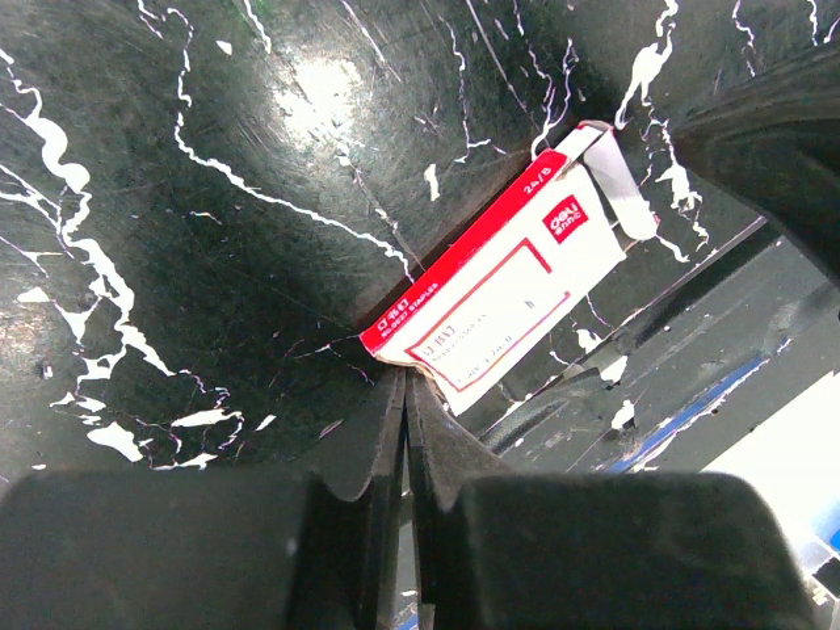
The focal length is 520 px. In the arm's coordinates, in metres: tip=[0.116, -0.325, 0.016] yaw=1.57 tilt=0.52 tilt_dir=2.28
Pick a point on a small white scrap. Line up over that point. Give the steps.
Small white scrap: at (429, 176)
Going straight down, the gripper lands at: (400, 376)
Gap right in the picture ≈ 0.007 m
Gap up in the picture ≈ 0.059 m
Picture right, in the arm's axes = (cos(yaw), sin(yaw)) = (cos(1.57), sin(1.57)) = (0.001, 1.000)
Picture up, in the arm's axes = (-sin(yaw), cos(yaw)) = (-1.000, 0.001)
Move = gap right × picture right + gap up × picture up = 0.007 × (0.001, 1.000) + 0.059 × (-1.000, 0.001) = (-0.059, 0.007) m
Goal = tip + move = (0.116, -0.325) + (-0.059, 0.007) = (0.057, -0.318) m
Distance to move = √((-0.059)² + 0.007²) = 0.059 m
Lined up to begin with (within 0.02 m)? 0.059 ≥ 0.02, so no
